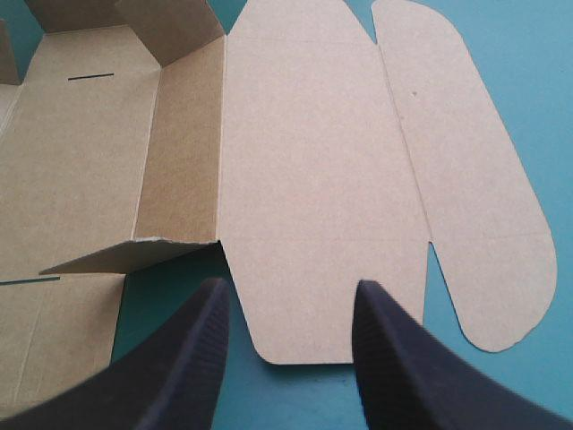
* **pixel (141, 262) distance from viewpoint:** 36.7 cm
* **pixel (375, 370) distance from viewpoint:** 9.7 cm
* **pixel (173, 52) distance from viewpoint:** 54.5 cm
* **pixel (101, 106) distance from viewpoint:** 53.4 cm
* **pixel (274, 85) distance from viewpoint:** 50.5 cm
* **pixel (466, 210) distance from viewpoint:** 39.9 cm
